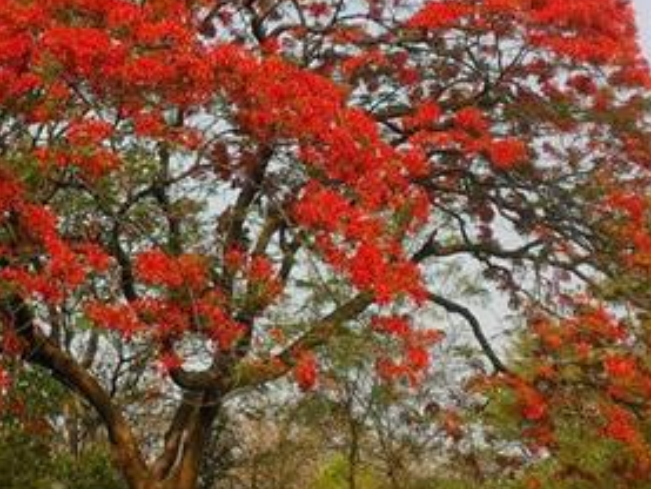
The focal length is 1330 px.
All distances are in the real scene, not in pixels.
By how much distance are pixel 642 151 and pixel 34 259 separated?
7096mm

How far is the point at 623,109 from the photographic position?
15.4 meters

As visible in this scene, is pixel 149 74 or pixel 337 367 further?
pixel 337 367

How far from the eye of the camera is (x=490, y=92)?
1518cm

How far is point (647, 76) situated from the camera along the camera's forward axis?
50.4 feet

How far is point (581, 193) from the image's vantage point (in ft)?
50.3

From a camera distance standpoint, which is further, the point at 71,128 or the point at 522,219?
the point at 522,219

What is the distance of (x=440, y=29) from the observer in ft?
48.7

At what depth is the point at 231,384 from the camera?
1355 centimetres

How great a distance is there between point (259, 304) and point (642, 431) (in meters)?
5.88

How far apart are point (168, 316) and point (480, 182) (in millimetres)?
4484

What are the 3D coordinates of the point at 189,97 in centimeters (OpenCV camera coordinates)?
(-128, -138, 1247)

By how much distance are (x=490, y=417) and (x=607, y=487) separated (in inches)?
153

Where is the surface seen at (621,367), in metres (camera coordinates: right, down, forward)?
(2.94, 1.23, 14.24)

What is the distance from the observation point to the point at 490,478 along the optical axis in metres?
23.8

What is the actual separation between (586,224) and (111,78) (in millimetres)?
5889

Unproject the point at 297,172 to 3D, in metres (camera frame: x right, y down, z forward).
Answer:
(-0.29, -0.72, 13.49)

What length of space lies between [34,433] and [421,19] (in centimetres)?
684

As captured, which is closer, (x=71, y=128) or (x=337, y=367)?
(x=71, y=128)

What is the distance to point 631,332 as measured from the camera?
15.2 metres

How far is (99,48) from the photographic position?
11844 mm
